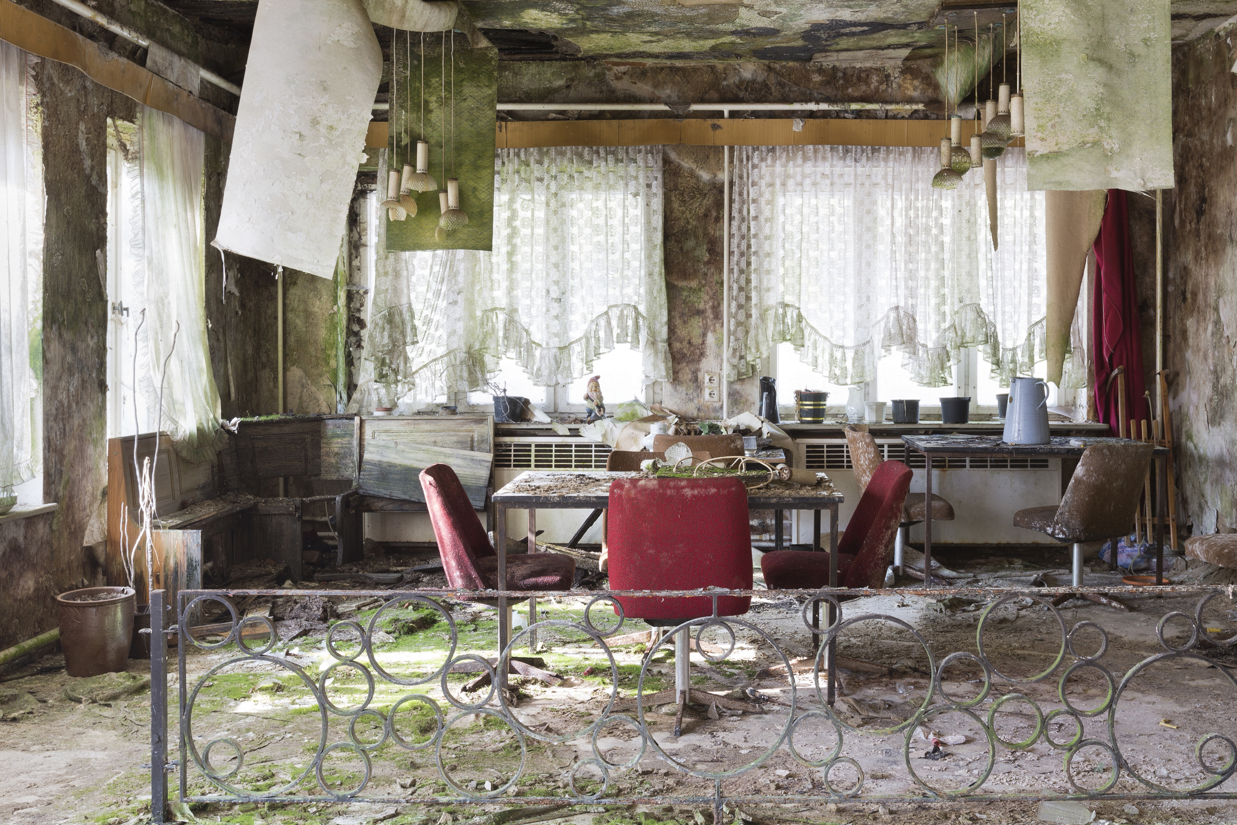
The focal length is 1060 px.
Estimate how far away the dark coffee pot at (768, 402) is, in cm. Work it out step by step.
Edge pixels: (768, 376), (768, 421)
True span ≈ 29.4 cm
Span in pixels = 421 − 376 = 45 px
Depth = focal length × true span / span in pixels = 1060 × 29.4 / 45 = 692.5 cm
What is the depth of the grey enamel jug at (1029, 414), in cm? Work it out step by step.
Edge pixels: (1026, 376), (1026, 444)
True span ≈ 39.3 cm
Span in pixels = 444 − 376 = 68 px
Depth = focal length × true span / span in pixels = 1060 × 39.3 / 68 = 612.6 cm
